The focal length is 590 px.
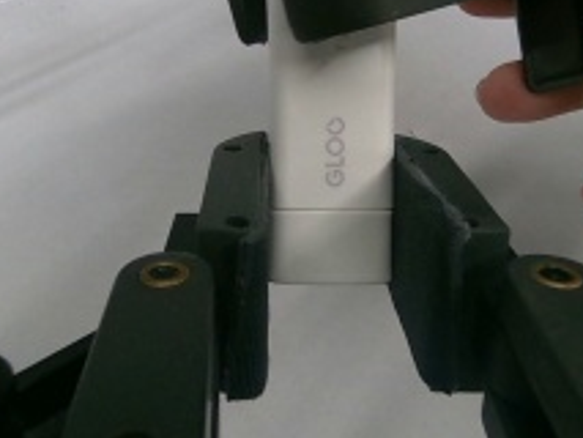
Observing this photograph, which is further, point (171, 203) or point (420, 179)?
point (171, 203)

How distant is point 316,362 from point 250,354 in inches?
3.91

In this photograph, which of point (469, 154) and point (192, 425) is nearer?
point (192, 425)

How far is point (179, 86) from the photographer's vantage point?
8.06 inches

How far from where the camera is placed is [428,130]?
23.7cm

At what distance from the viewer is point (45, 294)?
154mm

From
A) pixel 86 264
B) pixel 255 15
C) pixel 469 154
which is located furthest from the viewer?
pixel 469 154

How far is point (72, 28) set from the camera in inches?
7.93

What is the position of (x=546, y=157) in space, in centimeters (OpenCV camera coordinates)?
(10.9, -2.7, 25.3)

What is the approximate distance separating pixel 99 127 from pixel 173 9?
0.07 meters

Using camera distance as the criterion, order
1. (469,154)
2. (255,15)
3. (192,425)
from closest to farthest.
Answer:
1. (192,425)
2. (255,15)
3. (469,154)

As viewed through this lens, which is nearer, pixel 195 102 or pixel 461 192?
pixel 461 192

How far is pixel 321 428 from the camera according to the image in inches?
6.39

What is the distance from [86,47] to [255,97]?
61 mm

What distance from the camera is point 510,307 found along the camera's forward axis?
6.5 centimetres

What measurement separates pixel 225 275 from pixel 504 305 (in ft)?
0.11

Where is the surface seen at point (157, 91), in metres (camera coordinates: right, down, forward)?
(-0.046, -0.044, 0.200)

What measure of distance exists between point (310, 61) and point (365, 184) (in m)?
0.02

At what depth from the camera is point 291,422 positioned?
0.16 meters

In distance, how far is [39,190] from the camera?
16.8cm

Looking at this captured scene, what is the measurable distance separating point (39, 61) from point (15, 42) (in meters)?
0.01

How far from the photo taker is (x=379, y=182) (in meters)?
0.08

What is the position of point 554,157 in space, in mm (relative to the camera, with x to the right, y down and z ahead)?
(113, -27, 255)
